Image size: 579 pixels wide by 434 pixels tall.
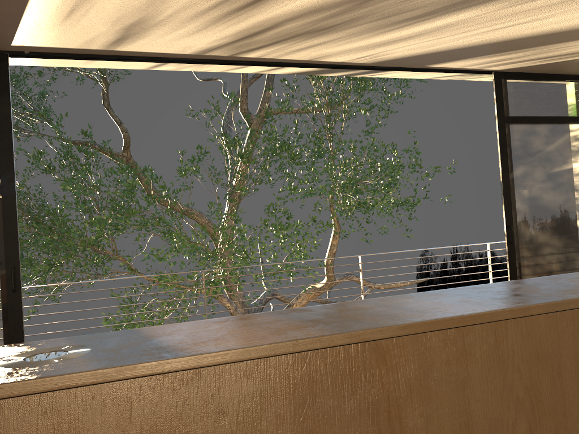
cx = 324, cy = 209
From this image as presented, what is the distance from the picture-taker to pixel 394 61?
4.12 metres

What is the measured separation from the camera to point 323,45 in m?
3.44

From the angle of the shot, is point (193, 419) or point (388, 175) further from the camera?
point (388, 175)

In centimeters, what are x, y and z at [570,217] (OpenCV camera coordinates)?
(246, 8, 499)

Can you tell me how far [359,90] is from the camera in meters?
8.78

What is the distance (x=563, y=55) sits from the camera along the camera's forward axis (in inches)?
157

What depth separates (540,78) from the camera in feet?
16.2

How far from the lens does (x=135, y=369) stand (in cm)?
75

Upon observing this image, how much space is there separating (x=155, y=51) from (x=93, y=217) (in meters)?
7.16

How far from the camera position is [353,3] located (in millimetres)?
2434

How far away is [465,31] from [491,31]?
0.51 feet

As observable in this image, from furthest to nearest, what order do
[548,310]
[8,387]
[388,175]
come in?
[388,175] → [548,310] → [8,387]

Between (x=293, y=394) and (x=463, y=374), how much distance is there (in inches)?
13.0

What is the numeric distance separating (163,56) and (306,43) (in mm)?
1151

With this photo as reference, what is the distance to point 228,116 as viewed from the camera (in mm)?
14913

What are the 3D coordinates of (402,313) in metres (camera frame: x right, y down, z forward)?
(0.16, 0.21, 1.00)

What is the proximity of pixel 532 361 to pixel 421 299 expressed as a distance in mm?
267

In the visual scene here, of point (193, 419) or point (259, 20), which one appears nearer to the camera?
point (193, 419)

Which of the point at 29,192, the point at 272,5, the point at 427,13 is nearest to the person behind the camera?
the point at 272,5

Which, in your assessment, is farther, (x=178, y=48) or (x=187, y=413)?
(x=178, y=48)

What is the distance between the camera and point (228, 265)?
13007 mm

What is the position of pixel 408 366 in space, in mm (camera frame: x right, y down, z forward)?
(151, 283, 902)

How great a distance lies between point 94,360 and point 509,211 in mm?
4499
